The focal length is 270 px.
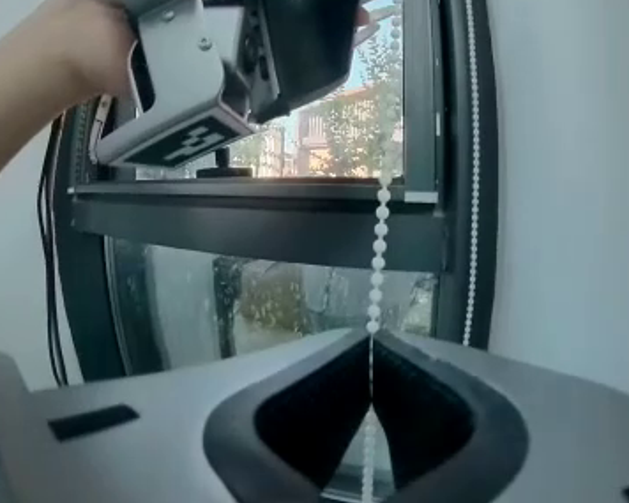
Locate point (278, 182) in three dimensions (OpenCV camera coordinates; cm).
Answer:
(-4.2, -7.6, 29.8)

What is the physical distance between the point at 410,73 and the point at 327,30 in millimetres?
155

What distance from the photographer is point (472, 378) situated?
0.062 meters

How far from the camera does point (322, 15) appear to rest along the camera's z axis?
0.340 ft

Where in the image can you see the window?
(285,256)

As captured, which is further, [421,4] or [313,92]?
[421,4]

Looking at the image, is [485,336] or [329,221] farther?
[329,221]

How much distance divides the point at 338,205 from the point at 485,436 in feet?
0.828

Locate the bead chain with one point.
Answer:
(380,195)

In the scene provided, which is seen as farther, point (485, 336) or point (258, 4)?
point (485, 336)

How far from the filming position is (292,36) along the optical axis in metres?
0.110

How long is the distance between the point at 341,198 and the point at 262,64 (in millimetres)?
164

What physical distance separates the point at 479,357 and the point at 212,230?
0.340 m

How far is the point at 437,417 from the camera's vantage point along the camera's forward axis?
0.068 meters

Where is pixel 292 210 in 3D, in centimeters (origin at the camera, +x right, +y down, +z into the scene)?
(-2.6, -4.5, 30.3)

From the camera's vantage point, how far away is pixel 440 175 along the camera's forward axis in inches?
9.03

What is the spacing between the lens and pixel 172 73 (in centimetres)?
8.3

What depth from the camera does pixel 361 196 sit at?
0.258 metres

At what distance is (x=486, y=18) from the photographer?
147 mm
